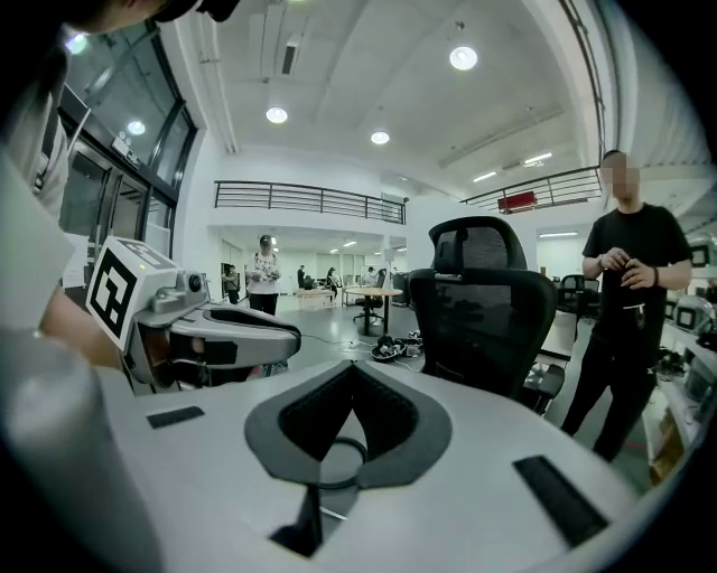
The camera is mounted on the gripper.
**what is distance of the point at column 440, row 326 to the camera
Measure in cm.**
57.3cm or so.

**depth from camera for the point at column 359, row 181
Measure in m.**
I'd say 5.410m.

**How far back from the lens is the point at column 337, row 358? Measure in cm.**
Roughly 202.0cm.

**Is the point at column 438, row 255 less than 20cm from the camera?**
no

